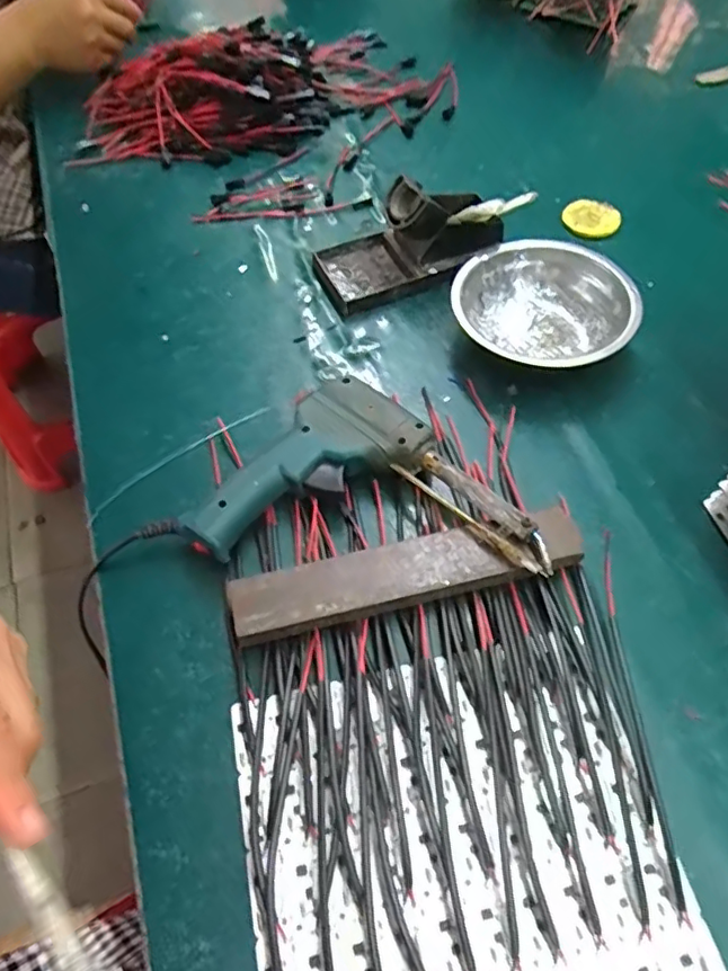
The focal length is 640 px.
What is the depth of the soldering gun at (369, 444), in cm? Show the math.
Edge pixels: (182, 527), (519, 511)
Physical size ≈ 20.0 cm
Size in pixels = √((519 − 182)² + (527 − 511)²) = 337 px
Depth = focal length × physical size / size in pixels = 640 × 20.0 / 337 = 38.0 cm
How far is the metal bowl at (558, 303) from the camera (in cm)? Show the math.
Edge pixels: (449, 298), (643, 309)
Physical size ≈ 14.3 cm
Size in pixels = √((643 − 449)² + (309 − 298)²) = 194 px
Depth = focal length × physical size / size in pixels = 640 × 14.3 / 194 = 47.2 cm
